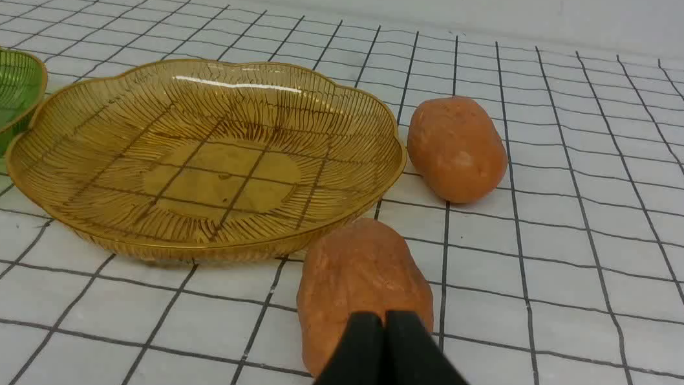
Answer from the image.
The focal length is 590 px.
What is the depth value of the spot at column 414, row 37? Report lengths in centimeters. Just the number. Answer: 70.3
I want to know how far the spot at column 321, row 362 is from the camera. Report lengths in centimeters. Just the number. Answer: 24.6
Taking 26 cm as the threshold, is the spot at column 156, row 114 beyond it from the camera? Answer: yes
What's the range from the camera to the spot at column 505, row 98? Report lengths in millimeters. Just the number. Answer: 576
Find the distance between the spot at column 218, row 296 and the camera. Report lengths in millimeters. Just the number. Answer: 322
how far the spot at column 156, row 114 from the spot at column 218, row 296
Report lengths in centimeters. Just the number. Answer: 21.1
